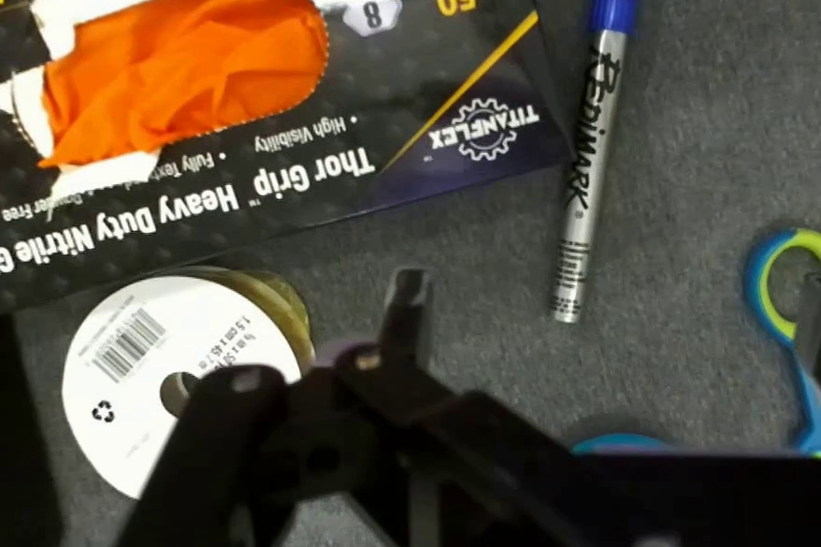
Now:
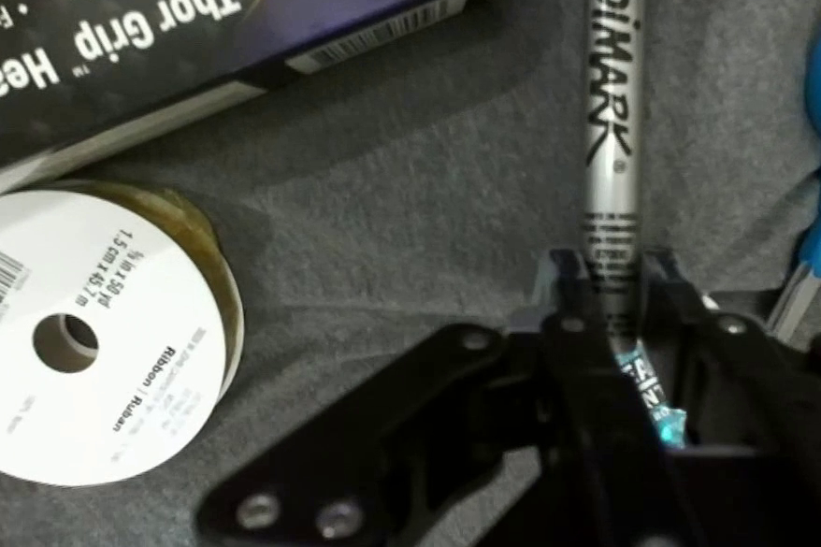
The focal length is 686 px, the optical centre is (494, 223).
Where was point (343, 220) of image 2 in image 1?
hidden
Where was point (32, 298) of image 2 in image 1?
[166, 356]
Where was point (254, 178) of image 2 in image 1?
[352, 278]
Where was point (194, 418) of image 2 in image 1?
hidden
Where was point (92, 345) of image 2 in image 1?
hidden
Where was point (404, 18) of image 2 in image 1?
[493, 184]
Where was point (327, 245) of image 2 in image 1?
hidden
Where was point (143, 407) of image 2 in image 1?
hidden
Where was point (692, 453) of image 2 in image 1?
on the gripper
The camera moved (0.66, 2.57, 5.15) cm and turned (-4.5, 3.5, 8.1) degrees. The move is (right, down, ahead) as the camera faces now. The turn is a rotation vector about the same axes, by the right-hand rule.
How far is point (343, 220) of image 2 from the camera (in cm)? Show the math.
Match in image 1: hidden, so can't triangulate
Depth by eye ~ 24.2 cm
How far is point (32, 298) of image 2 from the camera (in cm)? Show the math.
Match in image 1: (166, 356)
Lens distortion: small
Corrected for the turn = (166, 356) rotated by (4.5, -3.5, -8.1) degrees = (137, 353)
Disparity in x = 137 - 32 = 105 px
Pixels from centre = 137 - 494 = -357 px
Depth = (focal length * move right - pixels from centre * move ahead) / disparity = (686 * 0.66 - (-357) * 5.15) / 105 = (452.76 - (-1838.55)) / 105 = 2291.31 / 105 = 21.8 cm
